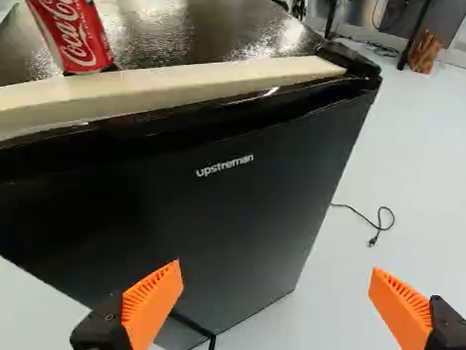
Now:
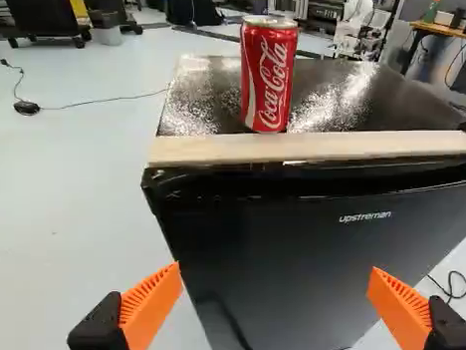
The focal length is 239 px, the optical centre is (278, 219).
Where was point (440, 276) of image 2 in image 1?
[369, 212]
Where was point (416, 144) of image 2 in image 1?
[261, 71]
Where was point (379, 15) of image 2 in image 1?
out of view
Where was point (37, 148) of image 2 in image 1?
out of view
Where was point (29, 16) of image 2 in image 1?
out of view
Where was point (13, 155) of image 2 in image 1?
out of view
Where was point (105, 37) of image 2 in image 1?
out of view
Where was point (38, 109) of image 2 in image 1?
out of view
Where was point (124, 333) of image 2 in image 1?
on the gripper
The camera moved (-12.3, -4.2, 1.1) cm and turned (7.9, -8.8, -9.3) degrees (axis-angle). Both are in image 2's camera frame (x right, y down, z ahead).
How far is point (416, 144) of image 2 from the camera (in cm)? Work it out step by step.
Match in image 1: (261, 71)
Lens distortion: small
Corrected for the turn = (261, 71) rotated by (-7.9, 8.8, 9.3) degrees = (318, 114)
Shift in x = 318 - 416 = -98 px
Pixels from centre = 318 - 278 = 40 px
Depth = (focal length * move right - pixels from centre * move ahead) / shift = (239 * (-12.3) - 40 * 1.1) / (-98) = (-2939.7 - 44) / (-98) = -2983.7 / (-98) = 30.4 cm
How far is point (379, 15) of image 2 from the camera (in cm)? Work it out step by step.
Match in image 1: out of view, so can't triangulate
Depth: about 246.5 cm
